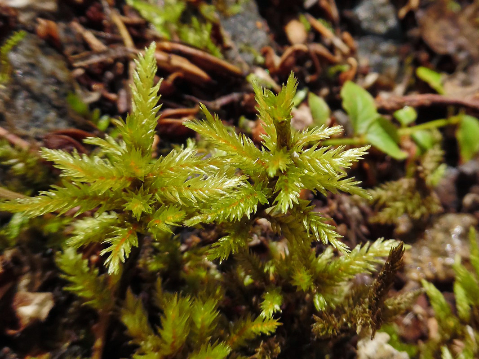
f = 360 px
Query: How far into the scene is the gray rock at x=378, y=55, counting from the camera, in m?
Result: The gray rock at x=378, y=55 sits about 0.068 meters away.
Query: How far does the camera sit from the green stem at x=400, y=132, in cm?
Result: Maybe 5.9 centimeters.
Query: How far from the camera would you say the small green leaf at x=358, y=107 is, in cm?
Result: Looks like 5.8 centimeters.
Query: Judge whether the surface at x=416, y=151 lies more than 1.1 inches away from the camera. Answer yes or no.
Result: yes
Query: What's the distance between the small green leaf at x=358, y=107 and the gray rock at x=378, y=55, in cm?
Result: ~1.7 centimeters
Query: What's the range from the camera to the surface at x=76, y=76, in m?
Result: That's 0.049 meters.
